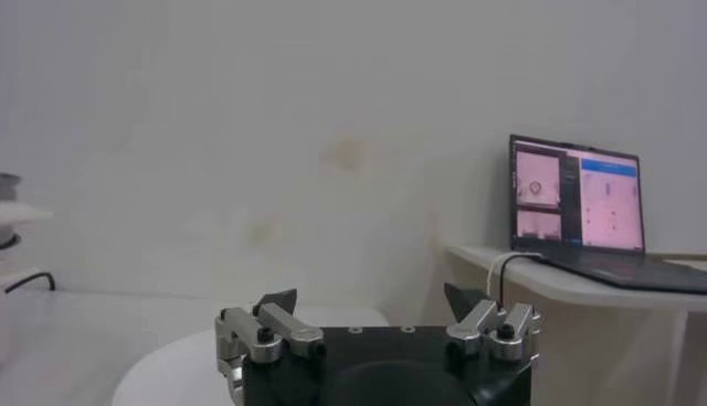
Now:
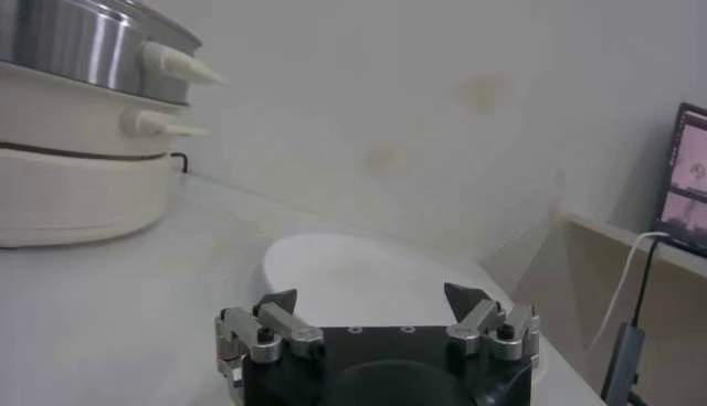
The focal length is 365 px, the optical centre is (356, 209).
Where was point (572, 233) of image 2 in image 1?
[452, 263]
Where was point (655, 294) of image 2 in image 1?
[534, 299]
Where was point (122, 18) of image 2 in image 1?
out of view
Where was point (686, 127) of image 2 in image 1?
[518, 154]
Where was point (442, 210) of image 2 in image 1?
[333, 268]
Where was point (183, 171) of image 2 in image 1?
[51, 289]
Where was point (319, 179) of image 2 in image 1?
[204, 265]
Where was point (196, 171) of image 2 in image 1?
[65, 286]
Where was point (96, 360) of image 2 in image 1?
out of view
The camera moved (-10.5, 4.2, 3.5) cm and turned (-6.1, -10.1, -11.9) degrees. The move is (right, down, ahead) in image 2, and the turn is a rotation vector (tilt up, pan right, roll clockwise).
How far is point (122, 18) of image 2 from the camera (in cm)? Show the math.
Match in image 1: out of view, so can't triangulate
Depth ≈ 29.5 cm
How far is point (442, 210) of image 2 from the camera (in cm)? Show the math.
Match in image 1: (333, 268)
Lens distortion: small
Without the rotation = (333, 268) rotated by (6.1, 10.1, 11.9) degrees = (389, 230)
Parallax in x = 389 - 442 = -53 px
Pixels from centre = 389 - 356 = 33 px
Depth = (focal length × move right - pixels from centre × move ahead) / parallax = (365 × (-10.5) - 33 × 3.5) / (-53) = (-3832.5 - 115.5) / (-53) = -3948 / (-53) = 74.5 cm
